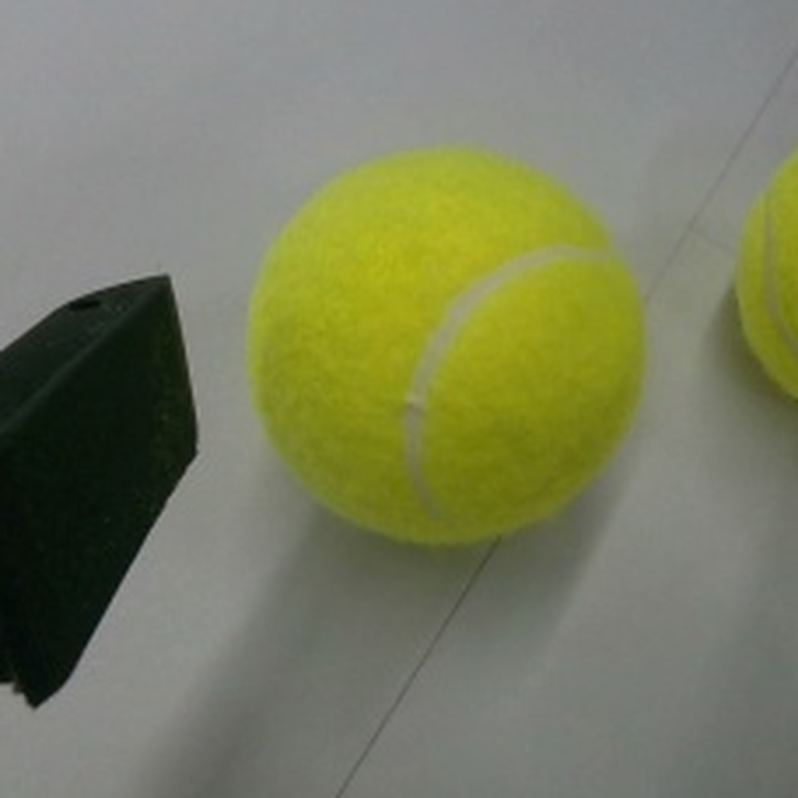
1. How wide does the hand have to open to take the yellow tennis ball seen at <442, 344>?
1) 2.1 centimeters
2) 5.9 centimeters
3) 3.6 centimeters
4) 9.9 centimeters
2
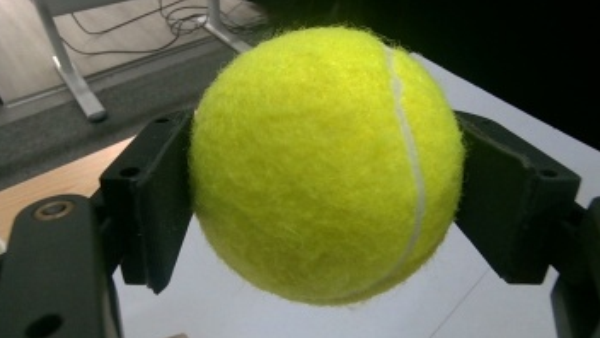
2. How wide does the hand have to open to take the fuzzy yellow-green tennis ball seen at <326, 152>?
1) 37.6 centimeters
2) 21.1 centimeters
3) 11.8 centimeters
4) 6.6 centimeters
4
